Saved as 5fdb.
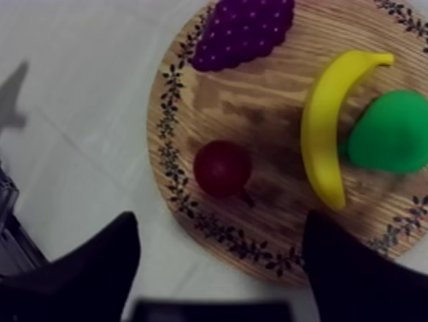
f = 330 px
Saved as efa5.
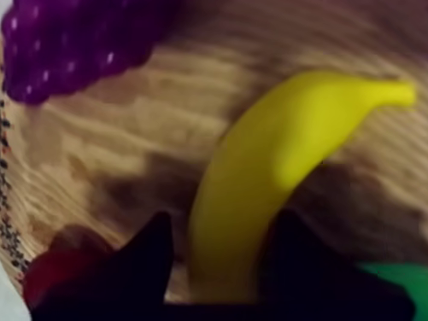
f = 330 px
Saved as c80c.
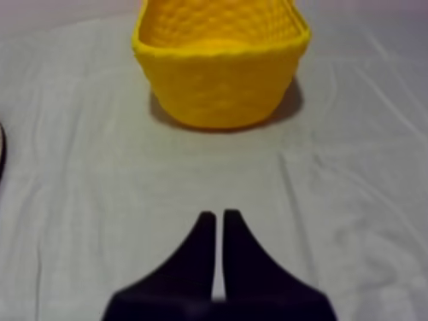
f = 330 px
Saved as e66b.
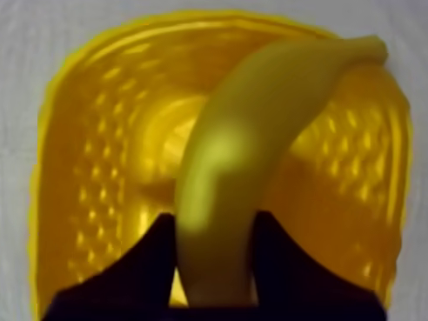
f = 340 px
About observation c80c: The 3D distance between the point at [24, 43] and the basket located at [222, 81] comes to 46.1 centimetres.
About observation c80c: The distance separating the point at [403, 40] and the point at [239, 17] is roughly 30.7 centimetres.
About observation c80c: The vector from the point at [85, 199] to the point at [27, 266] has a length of 8.7 centimetres.
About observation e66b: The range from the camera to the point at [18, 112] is 25.8 centimetres.
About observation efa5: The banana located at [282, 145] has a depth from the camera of 11.2 centimetres.
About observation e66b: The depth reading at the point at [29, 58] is 25.8 centimetres.
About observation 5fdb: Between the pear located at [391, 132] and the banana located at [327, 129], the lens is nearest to the pear.
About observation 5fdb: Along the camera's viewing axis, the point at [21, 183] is 39.1 centimetres out.
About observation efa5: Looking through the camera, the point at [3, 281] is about 20.1 centimetres away.
